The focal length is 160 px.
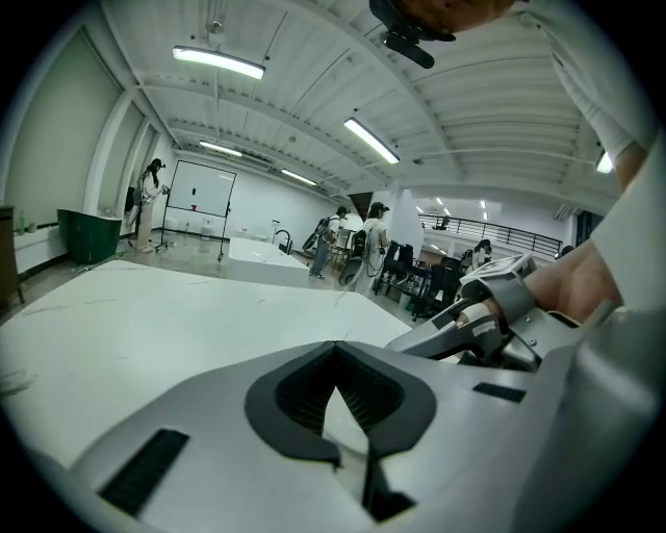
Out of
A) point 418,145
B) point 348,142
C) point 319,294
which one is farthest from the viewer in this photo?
point 348,142

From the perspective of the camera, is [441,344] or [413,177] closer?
[441,344]

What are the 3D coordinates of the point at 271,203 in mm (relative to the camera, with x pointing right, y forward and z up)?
(-2194, 5092, 2178)

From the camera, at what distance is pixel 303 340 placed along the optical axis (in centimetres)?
24.1

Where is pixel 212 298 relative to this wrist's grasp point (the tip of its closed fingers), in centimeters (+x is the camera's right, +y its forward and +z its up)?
(-25.0, 15.7, -1.2)

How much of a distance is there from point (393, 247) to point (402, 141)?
2589 mm

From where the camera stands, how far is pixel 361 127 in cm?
191.3

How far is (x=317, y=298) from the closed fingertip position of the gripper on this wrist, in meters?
0.321

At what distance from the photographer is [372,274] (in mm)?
2453

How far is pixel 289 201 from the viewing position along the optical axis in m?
5.293

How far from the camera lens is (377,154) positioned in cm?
306.7

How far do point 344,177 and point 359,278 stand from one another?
3776 millimetres

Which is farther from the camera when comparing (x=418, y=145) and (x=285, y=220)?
(x=285, y=220)

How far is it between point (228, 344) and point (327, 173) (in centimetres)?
562.2

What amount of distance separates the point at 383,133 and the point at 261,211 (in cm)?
439.7

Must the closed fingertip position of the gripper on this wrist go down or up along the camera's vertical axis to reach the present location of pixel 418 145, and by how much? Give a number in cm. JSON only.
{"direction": "up", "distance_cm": 226.1}

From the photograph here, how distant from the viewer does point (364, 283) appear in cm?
251.4

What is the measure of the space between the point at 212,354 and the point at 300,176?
18.130 ft

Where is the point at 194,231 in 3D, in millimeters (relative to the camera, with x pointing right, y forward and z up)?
(-4555, 4084, 1109)

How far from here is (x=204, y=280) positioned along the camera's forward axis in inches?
12.39

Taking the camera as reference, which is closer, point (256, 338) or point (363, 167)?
point (256, 338)

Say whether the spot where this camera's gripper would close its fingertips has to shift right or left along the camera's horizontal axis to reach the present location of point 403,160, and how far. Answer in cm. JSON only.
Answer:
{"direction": "right", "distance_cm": 152.2}

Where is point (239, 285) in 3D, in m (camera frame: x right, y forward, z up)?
(-0.232, 0.355, -0.050)

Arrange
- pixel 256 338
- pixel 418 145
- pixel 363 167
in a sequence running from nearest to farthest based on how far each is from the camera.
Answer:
pixel 256 338 → pixel 418 145 → pixel 363 167

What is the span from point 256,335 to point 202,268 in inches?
116.64

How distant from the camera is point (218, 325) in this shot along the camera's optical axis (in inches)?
7.99

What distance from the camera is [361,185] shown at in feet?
15.678
